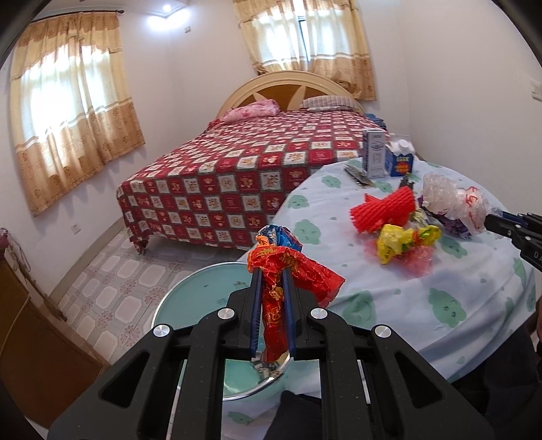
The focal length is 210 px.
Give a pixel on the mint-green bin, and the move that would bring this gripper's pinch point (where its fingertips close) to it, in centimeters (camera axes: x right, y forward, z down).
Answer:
(190, 288), offset (-14.1, 20.1, 7.9)

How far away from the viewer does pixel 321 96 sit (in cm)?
204.2

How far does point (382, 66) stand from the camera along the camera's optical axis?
1774 mm

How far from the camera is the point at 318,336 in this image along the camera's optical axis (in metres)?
0.068

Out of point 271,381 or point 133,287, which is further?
point 133,287

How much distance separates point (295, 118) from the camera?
1759 millimetres

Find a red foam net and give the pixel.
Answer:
(383, 212)

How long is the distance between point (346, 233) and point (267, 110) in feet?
7.084

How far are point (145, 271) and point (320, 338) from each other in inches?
59.94

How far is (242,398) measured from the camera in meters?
0.164

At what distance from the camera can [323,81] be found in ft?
6.838

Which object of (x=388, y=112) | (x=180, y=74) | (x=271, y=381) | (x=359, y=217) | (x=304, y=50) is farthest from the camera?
(x=180, y=74)

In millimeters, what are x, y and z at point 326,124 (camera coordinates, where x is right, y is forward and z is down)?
(372, 1285, -670)

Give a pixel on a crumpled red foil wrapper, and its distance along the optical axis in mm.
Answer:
[314,277], 126 mm

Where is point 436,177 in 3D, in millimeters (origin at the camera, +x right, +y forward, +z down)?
(180, 172, -49)

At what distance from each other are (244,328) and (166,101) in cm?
317.7

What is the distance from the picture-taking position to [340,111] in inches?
73.92

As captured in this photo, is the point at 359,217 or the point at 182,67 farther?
the point at 182,67

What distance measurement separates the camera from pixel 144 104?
195.8 centimetres

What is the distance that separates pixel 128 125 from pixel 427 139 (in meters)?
3.332

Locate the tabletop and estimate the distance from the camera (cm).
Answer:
(423,305), 19.2 cm

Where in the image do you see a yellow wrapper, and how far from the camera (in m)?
(395, 242), 0.238 m
